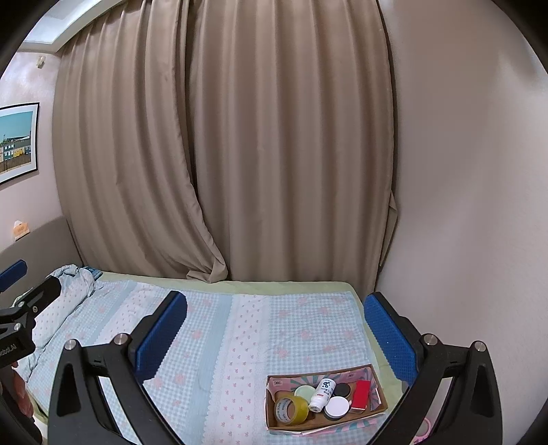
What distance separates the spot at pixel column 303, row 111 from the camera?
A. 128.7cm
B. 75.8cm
B.
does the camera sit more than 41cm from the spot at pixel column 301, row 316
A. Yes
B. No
A.
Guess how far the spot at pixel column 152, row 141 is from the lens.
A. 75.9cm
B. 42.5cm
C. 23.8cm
A.
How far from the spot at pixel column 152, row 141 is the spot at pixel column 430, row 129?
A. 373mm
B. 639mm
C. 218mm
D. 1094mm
D.
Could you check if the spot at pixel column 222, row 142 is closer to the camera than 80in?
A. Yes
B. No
A.
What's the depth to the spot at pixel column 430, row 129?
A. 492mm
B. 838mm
A.
